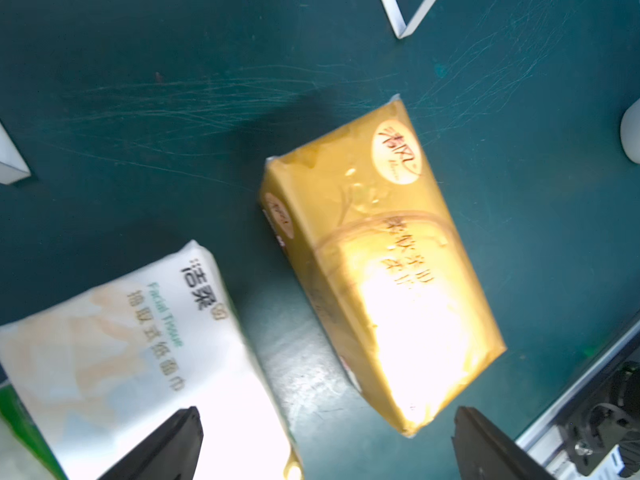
Straight-line distance, the surface at (x=219, y=238) to the surface at (x=494, y=24): 30 centimetres.
Measured point to point, the surface at (x=434, y=318) and the surface at (x=633, y=393) are 32 centimetres apart.
The 3D distance between the surface at (x=430, y=182) and the surface at (x=436, y=83) comes to 13 centimetres.
The depth of the surface at (x=430, y=182) is 15 centimetres.
Depth-wise, of the surface at (x=434, y=318) and the surface at (x=494, y=24), the nearer is the surface at (x=434, y=318).
In the depth comparison of the surface at (x=219, y=238) and the surface at (x=436, y=83), the closer one is the surface at (x=219, y=238).
In camera coordinates, the surface at (x=31, y=166) has a depth of 16 centimetres.
